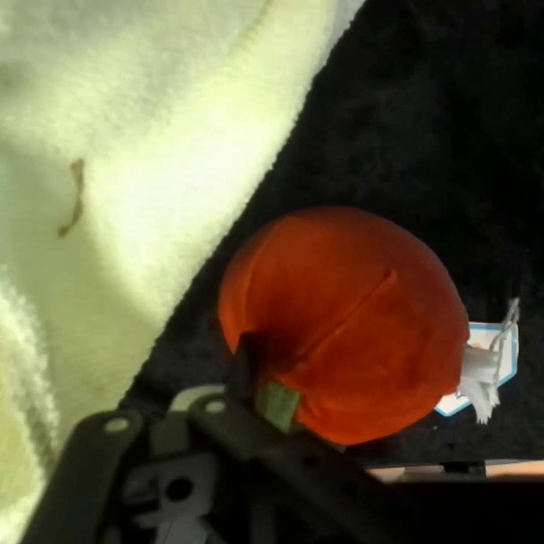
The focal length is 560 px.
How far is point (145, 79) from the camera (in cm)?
11.4
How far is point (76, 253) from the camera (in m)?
0.131
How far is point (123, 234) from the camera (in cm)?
13.7
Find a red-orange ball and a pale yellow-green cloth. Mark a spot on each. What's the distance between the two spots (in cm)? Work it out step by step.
Red-orange ball: at (348, 318), depth ~ 15.5 cm
Pale yellow-green cloth: at (189, 167), depth ~ 13.2 cm
Difference in the image plane ~ 5.4 cm
Depth difference = 15.5 - 13.2 = 2.3 cm
Straight-line distance = sqrt(difference in the image plane**2 + depth difference**2) = sqrt(5.4**2 + 2.3**2) = 5.9 cm
